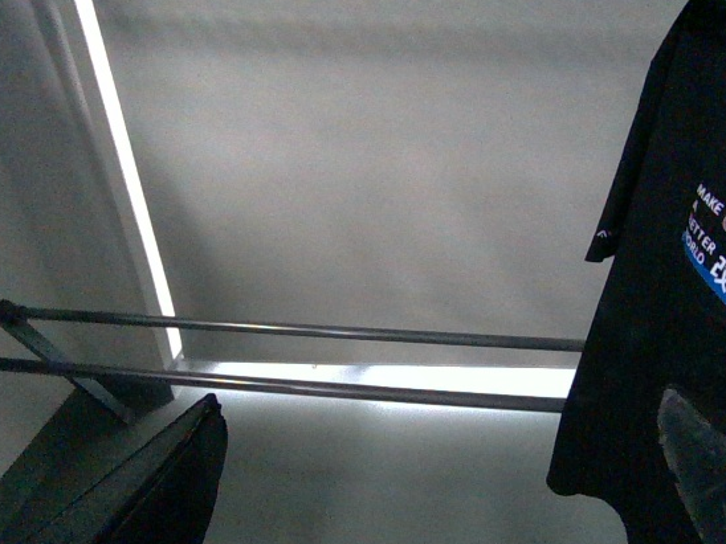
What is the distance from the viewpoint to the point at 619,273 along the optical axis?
69.1cm

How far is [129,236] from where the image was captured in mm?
1553

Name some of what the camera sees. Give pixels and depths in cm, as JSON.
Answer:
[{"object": "black T-shirt", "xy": [704, 344], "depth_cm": 56.7}]

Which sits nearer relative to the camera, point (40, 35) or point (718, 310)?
point (718, 310)

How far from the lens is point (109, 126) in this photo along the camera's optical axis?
1.372 metres

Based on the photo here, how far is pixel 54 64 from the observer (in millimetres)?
1308

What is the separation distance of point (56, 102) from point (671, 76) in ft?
4.490

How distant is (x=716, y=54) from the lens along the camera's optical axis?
1.778 feet

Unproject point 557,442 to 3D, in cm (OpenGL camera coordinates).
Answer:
(31.9, -28.1, -84.4)

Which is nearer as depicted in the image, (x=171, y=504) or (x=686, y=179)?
(x=171, y=504)

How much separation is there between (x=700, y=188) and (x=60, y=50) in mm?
1378

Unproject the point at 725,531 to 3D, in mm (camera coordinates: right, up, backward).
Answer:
(57, -41, -79)

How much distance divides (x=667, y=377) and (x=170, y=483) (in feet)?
2.306

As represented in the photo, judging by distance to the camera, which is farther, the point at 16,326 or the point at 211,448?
the point at 16,326

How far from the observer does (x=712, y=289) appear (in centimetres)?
55.0

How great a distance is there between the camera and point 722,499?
0.079 meters

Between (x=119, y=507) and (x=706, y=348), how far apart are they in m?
0.646

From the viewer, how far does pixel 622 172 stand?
68.6 centimetres
